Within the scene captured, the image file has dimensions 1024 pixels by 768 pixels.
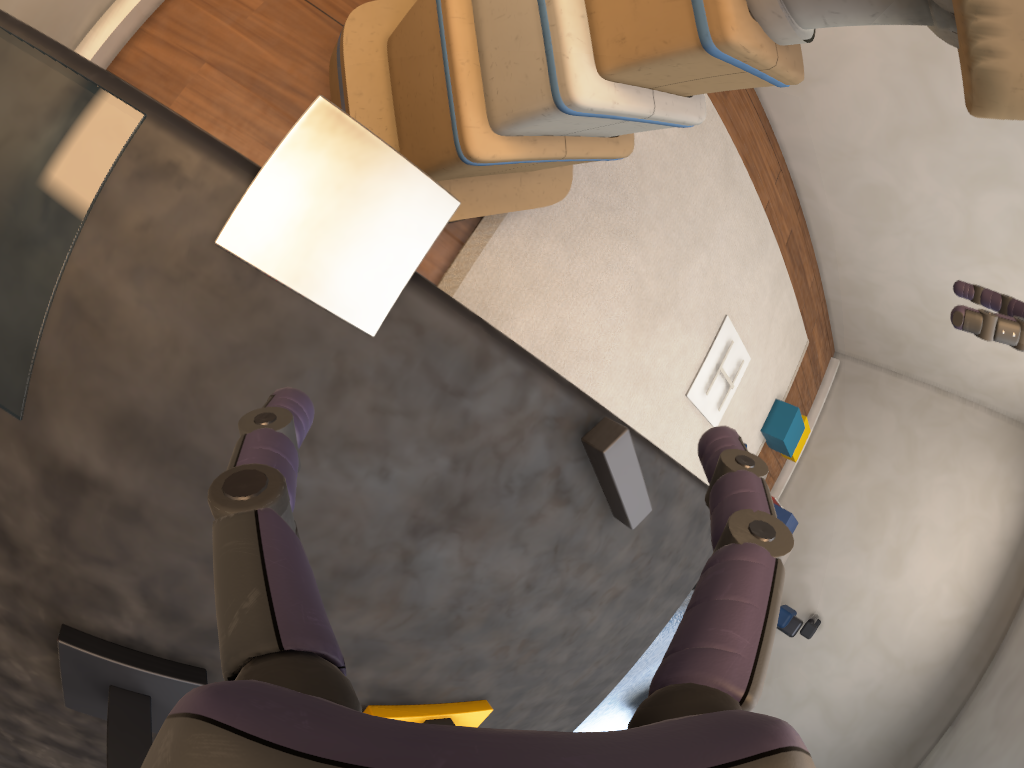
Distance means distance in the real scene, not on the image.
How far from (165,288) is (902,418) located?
4222 millimetres

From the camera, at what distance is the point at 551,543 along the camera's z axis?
0.361m

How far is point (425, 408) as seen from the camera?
25.3cm

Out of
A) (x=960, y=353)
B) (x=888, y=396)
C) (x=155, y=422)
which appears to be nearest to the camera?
(x=155, y=422)

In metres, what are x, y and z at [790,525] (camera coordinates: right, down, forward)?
(1.993, 1.012, 2.468)

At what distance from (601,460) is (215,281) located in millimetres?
289

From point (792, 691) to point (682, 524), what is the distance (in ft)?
11.430

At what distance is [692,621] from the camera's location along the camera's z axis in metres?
0.063

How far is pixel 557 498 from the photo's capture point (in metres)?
0.344

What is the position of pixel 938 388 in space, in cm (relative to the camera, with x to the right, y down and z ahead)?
(365.3, 3.9, 232.1)

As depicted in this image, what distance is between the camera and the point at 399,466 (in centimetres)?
25.5

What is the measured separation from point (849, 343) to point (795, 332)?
1207 mm

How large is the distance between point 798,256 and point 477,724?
9.319ft

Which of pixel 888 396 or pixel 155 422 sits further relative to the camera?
pixel 888 396

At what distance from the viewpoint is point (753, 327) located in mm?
2001

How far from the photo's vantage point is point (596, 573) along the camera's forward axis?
0.423m

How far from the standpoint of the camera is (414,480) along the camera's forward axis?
0.264 m

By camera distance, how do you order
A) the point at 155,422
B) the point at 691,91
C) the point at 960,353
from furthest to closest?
the point at 960,353 → the point at 691,91 → the point at 155,422

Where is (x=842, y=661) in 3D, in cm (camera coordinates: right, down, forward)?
(256.0, 215.0, 206.9)

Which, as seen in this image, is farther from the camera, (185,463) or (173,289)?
(185,463)

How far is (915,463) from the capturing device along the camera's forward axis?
2302 mm

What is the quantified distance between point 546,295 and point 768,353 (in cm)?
173.7

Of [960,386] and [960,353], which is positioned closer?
[960,353]
